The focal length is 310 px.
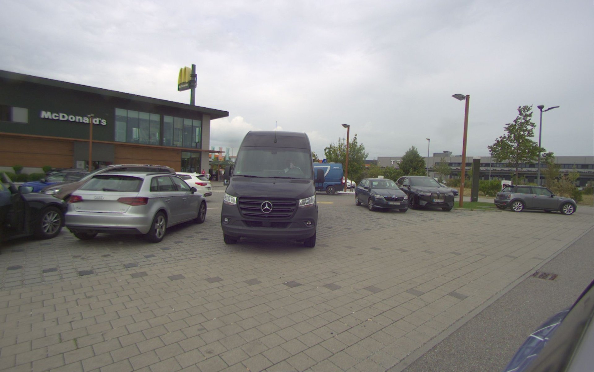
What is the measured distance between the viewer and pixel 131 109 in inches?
1404

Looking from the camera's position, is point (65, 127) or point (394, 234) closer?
point (394, 234)

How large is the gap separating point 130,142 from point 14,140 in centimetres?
1009

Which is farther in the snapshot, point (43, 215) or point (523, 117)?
point (523, 117)

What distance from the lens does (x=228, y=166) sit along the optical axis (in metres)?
6.97

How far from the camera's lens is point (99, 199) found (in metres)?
5.85

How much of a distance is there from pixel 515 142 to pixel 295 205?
2013cm

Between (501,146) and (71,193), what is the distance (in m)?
22.6

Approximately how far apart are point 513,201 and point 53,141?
129ft

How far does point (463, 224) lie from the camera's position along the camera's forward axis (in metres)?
10.6

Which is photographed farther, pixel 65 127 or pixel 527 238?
pixel 65 127

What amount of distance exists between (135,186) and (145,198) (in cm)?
33

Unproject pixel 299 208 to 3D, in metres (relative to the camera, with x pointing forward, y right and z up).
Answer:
(5.77, 0.11, -0.47)

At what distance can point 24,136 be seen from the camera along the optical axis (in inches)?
1167

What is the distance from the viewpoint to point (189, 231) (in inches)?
301

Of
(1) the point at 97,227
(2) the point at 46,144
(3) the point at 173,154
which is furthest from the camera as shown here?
(3) the point at 173,154

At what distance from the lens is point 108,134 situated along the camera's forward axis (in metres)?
34.2

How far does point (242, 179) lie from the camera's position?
6306mm

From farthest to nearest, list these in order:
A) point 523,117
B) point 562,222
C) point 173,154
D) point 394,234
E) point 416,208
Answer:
point 173,154, point 523,117, point 416,208, point 562,222, point 394,234

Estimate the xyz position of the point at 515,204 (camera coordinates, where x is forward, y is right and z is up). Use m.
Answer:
(16.44, 11.91, -1.15)

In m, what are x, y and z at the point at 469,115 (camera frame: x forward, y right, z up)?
(16.42, 9.43, 3.42)

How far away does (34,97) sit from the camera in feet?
98.4

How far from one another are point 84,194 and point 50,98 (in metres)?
33.2
